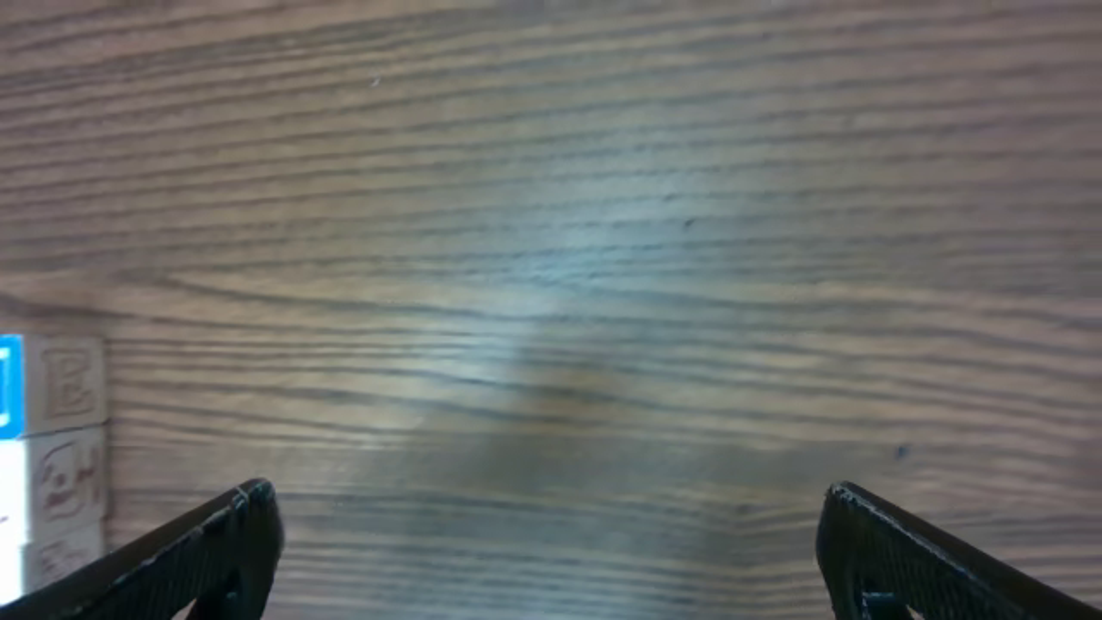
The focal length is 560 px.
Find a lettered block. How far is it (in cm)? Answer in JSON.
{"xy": [52, 364], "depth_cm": 16.9}
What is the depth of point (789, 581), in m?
0.18
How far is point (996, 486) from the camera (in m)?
0.18
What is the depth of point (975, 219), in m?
0.18
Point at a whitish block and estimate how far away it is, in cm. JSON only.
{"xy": [55, 464], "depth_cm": 16.8}
